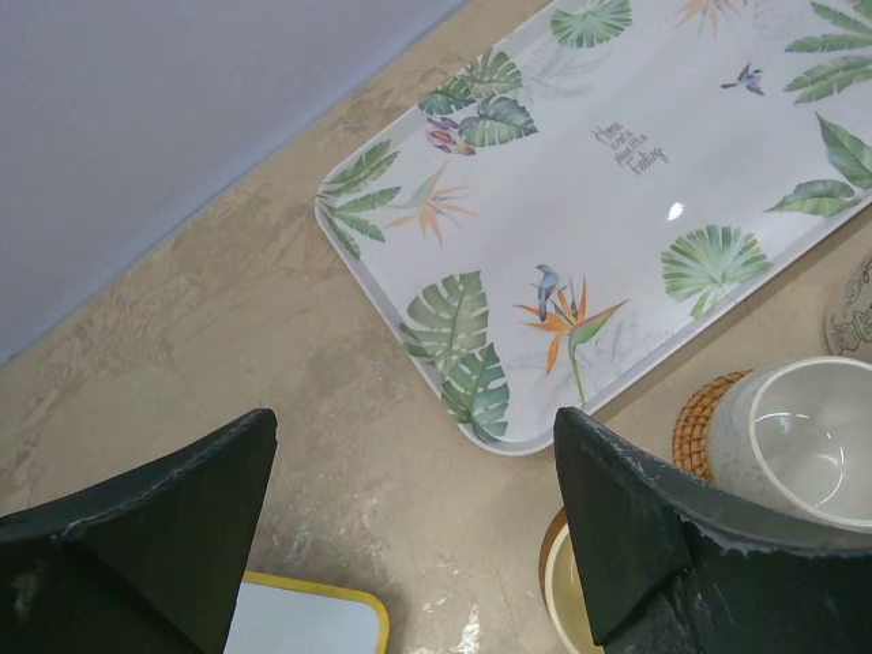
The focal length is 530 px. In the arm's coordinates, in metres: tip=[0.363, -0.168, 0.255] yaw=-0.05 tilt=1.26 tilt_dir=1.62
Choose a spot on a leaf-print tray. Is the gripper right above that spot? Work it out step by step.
Leaf-print tray: pixel (636, 157)
Where the gripper would land: (529, 502)
Offset right in the picture: about 0.105 m
Offset up in the picture: about 0.252 m
Picture right, in the arm's axes = (cos(yaw), sin(yaw)) = (cos(-0.05), sin(-0.05)) = (0.999, -0.050)
Picture up, in the arm's axes = (-sin(yaw), cos(yaw)) = (0.050, 0.999)
Move = offset right * picture right + offset up * picture up = 0.105 * (0.999, -0.050) + 0.252 * (0.050, 0.999) = (0.117, 0.246) m
Target = tip + move = (0.363, -0.168) + (0.117, 0.246) = (0.480, 0.078) m
Distance to move = sqrt(0.117^2 + 0.246^2) = 0.272 m
Lined up (within 0.02 m)? 0.272 >= 0.02, so no
